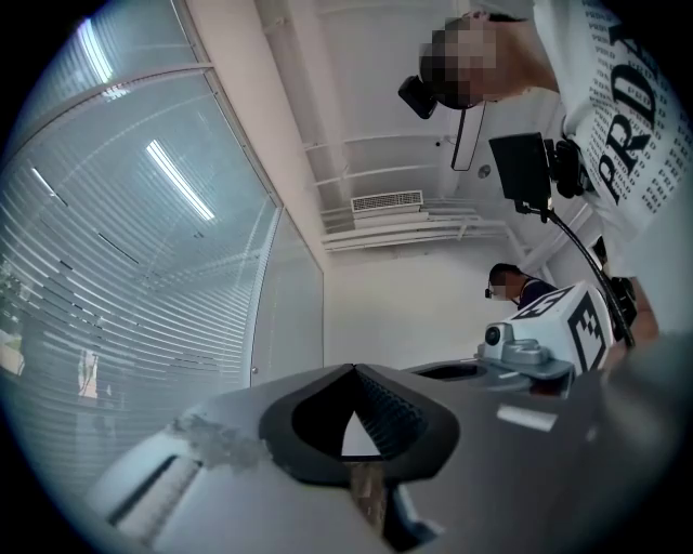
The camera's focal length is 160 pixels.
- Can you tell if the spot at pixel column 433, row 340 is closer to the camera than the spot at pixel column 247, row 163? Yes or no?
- No.
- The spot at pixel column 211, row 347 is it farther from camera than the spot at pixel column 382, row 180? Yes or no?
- No.
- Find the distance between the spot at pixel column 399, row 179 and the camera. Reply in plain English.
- It's roughly 1.67 meters from the lens.
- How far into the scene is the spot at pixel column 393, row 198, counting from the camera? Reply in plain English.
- About 1.53 meters.
